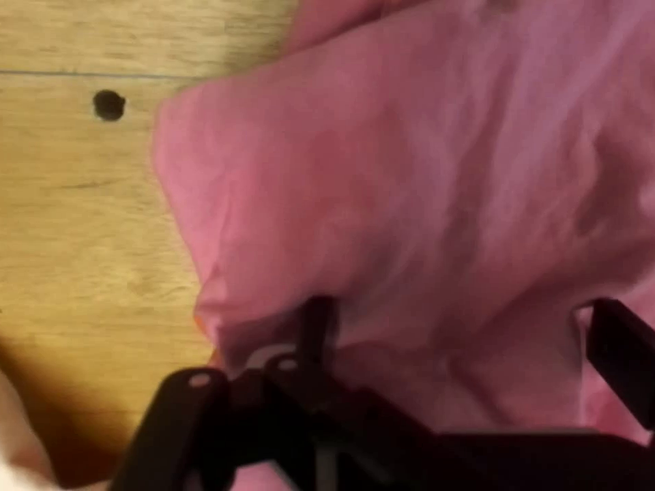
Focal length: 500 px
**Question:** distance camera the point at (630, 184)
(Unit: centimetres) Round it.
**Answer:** 15 cm

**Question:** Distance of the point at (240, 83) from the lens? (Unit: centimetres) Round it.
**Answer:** 15 cm

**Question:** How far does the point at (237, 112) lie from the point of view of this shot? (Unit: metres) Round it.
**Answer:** 0.15 m

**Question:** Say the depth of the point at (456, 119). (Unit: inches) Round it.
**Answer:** 6 in

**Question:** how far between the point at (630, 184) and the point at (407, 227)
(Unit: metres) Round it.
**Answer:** 0.07 m

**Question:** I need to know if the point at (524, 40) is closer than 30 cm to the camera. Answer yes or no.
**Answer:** Yes

